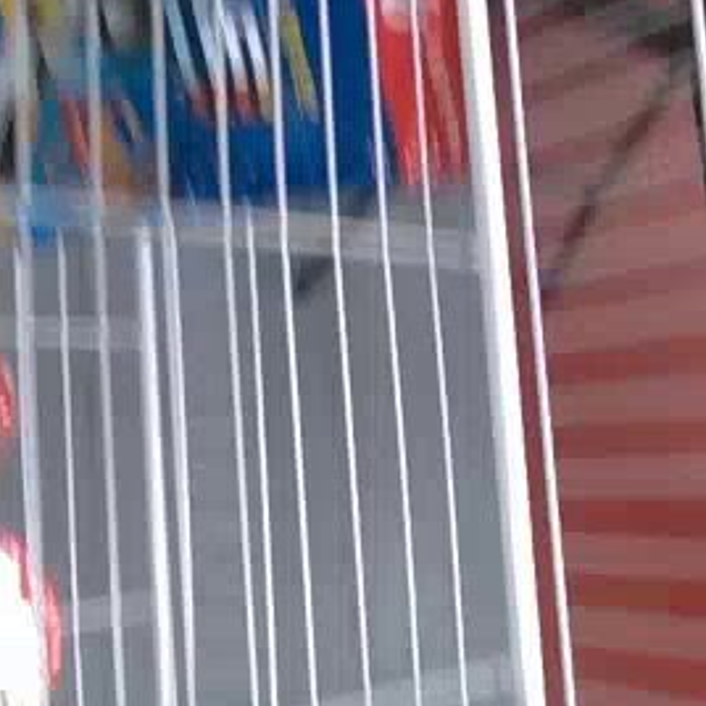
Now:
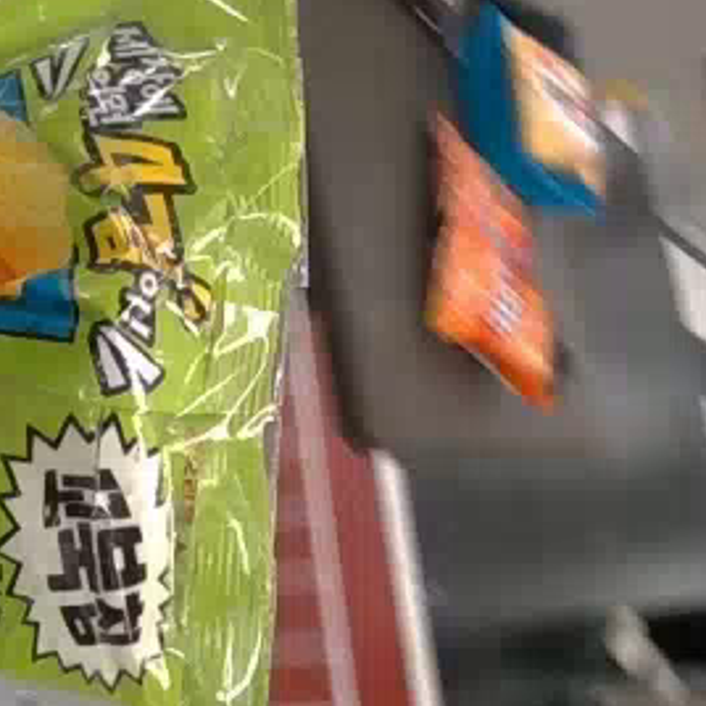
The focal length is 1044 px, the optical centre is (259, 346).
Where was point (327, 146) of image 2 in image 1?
out of view
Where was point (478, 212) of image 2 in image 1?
out of view
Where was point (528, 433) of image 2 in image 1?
out of view
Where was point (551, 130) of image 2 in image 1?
out of view
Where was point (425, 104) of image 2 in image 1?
out of view
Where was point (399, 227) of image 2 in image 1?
out of view
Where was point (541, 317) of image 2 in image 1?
out of view
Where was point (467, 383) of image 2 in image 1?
out of view
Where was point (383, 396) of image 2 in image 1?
out of view
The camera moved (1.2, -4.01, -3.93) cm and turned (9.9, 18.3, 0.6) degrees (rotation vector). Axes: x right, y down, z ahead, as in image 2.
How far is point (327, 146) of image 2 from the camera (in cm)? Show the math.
Same point in image 1: out of view, so can't triangulate
Depth by eye ≈ 110.6 cm
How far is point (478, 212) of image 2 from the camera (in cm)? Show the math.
Same point in image 1: out of view, so can't triangulate
Depth by eye ≈ 126.7 cm
